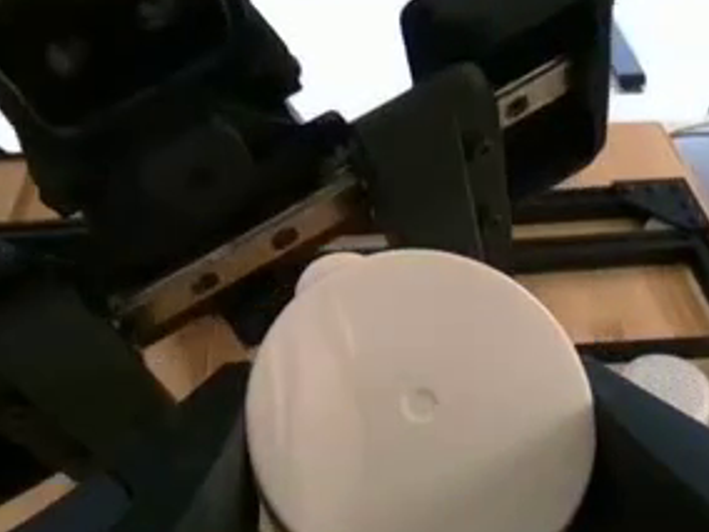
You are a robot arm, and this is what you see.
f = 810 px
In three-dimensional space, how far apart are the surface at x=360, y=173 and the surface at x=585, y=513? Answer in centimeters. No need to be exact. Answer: 9
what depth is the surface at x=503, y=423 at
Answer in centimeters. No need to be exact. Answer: 8
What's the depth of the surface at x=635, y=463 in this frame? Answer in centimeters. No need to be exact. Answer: 8
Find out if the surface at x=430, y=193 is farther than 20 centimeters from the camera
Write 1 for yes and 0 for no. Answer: 0
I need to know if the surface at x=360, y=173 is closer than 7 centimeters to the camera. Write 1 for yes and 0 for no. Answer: 0
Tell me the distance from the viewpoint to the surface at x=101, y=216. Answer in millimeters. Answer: 155
